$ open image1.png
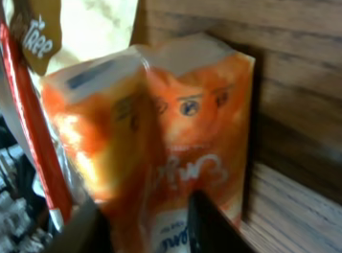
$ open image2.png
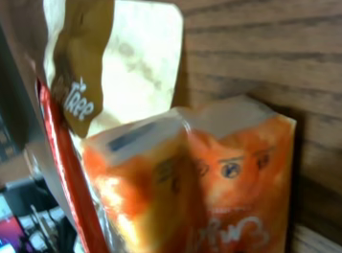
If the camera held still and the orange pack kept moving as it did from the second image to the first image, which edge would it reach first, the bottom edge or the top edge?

The top edge

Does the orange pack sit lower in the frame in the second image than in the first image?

Yes

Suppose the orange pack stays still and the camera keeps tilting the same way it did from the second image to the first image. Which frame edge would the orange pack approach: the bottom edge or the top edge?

The top edge

